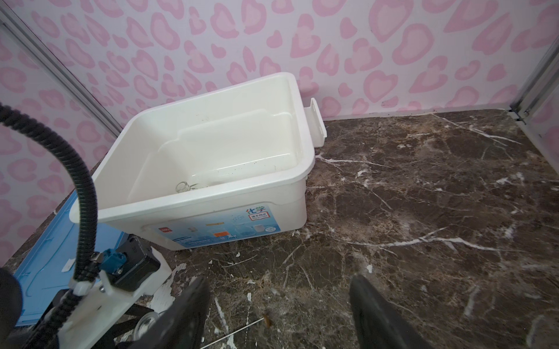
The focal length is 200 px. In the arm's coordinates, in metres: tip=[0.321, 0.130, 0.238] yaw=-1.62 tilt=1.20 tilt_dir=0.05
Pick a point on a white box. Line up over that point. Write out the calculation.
White box: pixel (290, 199)
Where the gripper would land: (316, 331)
Gap right in the picture ≈ -0.008 m
Gap up in the picture ≈ 0.126 m
Picture right, in the arm's axes = (cos(yaw), sin(yaw)) = (cos(-1.62), sin(-1.62)) = (-0.049, -0.999)
Picture up, in the arm's axes = (-sin(yaw), cos(yaw)) = (0.999, -0.049)
Move = gap right * picture right + gap up * picture up = -0.008 * (-0.049, -0.999) + 0.126 * (0.999, -0.049) = (0.126, 0.002) m
Goal = tip + move = (0.321, 0.130) + (0.126, 0.002) = (0.447, 0.132) m
Length of the move = sqrt(0.126^2 + 0.002^2) = 0.126 m
Lined up before the move (within 0.02 m)? 0.126 >= 0.02, so no
